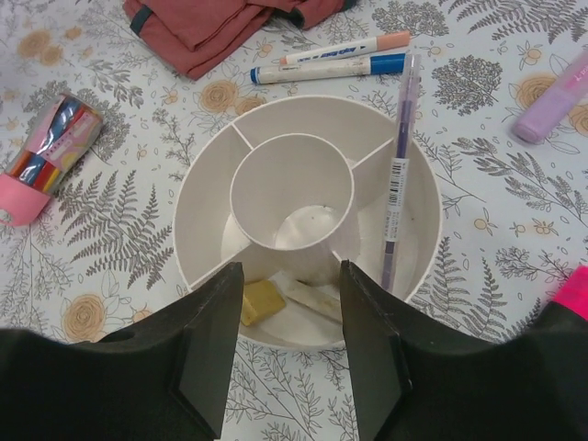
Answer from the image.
**Question:** How far from the camera would you say the rust-red cloth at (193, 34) is? In millimetres, please. Answer in JSON.
**Answer:** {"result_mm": 364}

**Question:** Distance, please: fingertips to the marker at (395, 40). In millimetres, please. Answer in JSON.
**Answer:** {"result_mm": 278}

**Question:** Give the horizontal offset in the image from the fingertips to the rust-red cloth. In millimetres, please. Answer in JSON. Positive means left.
**Answer:** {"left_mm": 103}

**Question:** Would a 94 mm advance of the TCP along its approach vector fall short of the pink-capped highlighter at (554, 105)? Answer in JSON.
**Answer:** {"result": true}

**Question:** Looking at the image, how far left or right of the fingertips is the pink-capped highlighter at (554, 105)? In millimetres, please. Answer in JSON. Use signs: + is left.
**Answer:** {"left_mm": -199}

